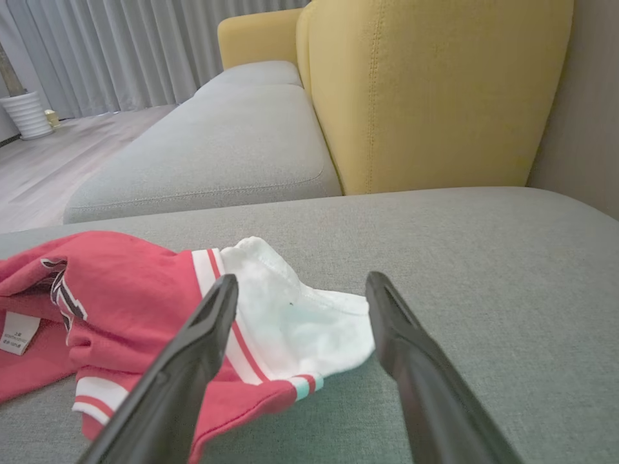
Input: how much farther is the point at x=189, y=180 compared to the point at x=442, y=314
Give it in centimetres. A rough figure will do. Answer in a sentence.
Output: The point at x=189, y=180 sits 37 cm further back.
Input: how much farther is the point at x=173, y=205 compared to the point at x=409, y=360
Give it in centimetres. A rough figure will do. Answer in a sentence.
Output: The point at x=173, y=205 sits 51 cm further back.
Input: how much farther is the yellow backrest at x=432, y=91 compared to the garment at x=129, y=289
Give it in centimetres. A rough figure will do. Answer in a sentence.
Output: The yellow backrest at x=432, y=91 sits 30 cm further back.
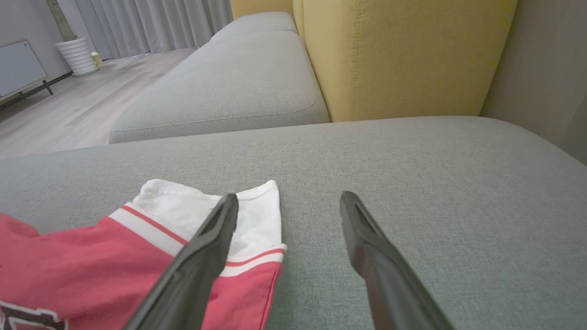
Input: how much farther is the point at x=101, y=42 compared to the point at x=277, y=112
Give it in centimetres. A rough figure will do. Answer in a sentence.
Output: The point at x=101, y=42 sits 279 cm further back.
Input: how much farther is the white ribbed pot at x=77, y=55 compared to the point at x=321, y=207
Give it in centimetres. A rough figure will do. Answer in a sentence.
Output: The white ribbed pot at x=77, y=55 sits 249 cm further back.
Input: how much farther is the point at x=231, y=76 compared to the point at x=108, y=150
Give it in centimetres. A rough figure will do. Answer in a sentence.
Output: The point at x=231, y=76 sits 30 cm further back.
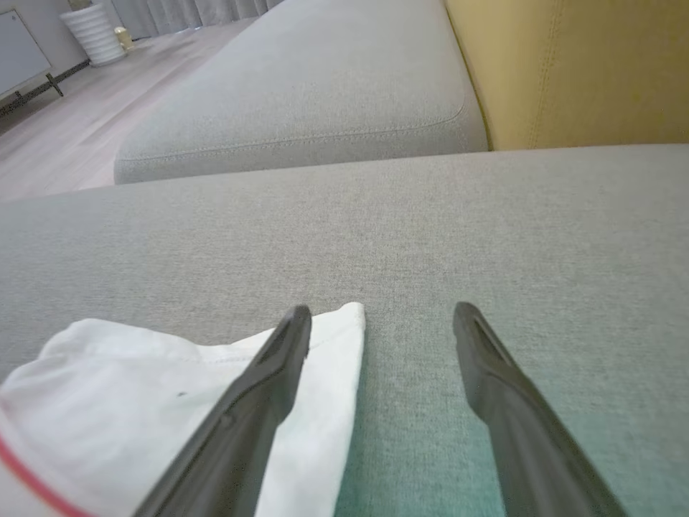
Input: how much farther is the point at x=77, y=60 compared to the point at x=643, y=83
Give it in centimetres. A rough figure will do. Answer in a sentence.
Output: The point at x=77, y=60 sits 263 cm further back.
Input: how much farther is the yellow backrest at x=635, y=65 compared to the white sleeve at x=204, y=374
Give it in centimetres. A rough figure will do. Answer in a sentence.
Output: The yellow backrest at x=635, y=65 sits 17 cm further back.
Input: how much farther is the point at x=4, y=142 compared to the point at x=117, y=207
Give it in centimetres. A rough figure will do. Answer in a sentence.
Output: The point at x=4, y=142 sits 164 cm further back.
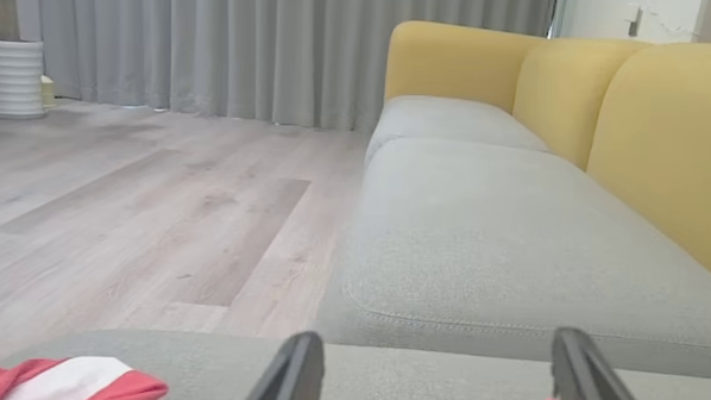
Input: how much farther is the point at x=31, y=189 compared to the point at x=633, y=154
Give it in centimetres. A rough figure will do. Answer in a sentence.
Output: The point at x=31, y=189 sits 78 cm further back.
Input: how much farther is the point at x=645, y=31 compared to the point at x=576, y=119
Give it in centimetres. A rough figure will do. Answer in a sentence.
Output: The point at x=645, y=31 sits 39 cm further back.
